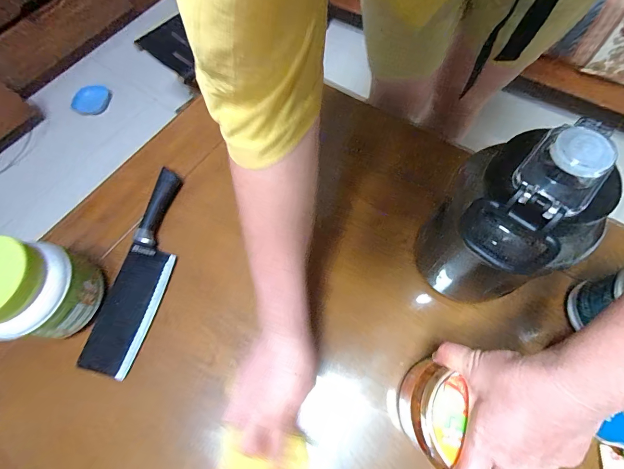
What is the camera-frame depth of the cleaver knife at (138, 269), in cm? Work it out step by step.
Edge pixels: (182, 178), (96, 372)
True size across the view ≈ 30.2 cm
Size in pixels = √((182 - 96)² + (372 - 178)²) = 212 px
Focal length ≈ 310 px
Depth = focal length · true size / size in pixels = 310 · 30.2 / 212 = 44.2 cm
